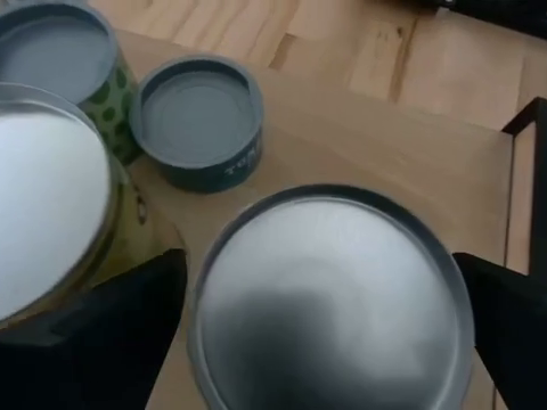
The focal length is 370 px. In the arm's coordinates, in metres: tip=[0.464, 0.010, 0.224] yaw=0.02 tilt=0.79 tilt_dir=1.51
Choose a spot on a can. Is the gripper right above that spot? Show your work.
Can: at (43, 47)
Spot straight below the gripper: (327, 272)
Error right in the picture ≈ -0.120 m
Error up in the picture ≈ 0.105 m
Picture right, in the arm's axes = (cos(yaw), sin(yaw)) = (cos(0.02), sin(0.02)) = (1.000, 0.020)
Picture up, in the arm's axes = (-sin(yaw), cos(yaw)) = (-0.020, 1.000)
Move = error right · picture right + error up · picture up = -0.120 · (1.000, 0.020) + 0.105 · (-0.020, 1.000) = (-0.122, 0.103) m
Target = tip + move = (0.464, 0.010) + (-0.122, 0.103) = (0.342, 0.113) m
Length of the move = √((-0.122)² + 0.103²) = 0.160 m
Lined up (within 0.02 m)? 0.160 ≥ 0.02, so no
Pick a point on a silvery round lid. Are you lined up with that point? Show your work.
Silvery round lid: at (332, 325)
Spot straight below the gripper: (327, 272)
Error right in the picture ≈ -0.001 m
Error up in the picture ≈ -0.017 m
Picture right, in the arm's axes = (cos(yaw), sin(yaw)) = (cos(0.02), sin(0.02)) = (1.000, 0.020)
Picture up, in the arm's axes = (-sin(yaw), cos(yaw)) = (-0.020, 1.000)
Move = error right · picture right + error up · picture up = -0.001 · (1.000, 0.020) + (-0.017) · (-0.020, 1.000) = (-0.001, -0.017) m
Target = tip + move = (0.464, 0.010) + (-0.001, -0.017) = (0.463, -0.007) m
Length of the move = √((-0.001)² + (-0.017)²) = 0.017 m
Lined up (within 0.02 m)? 0.017 < 0.02, so yes
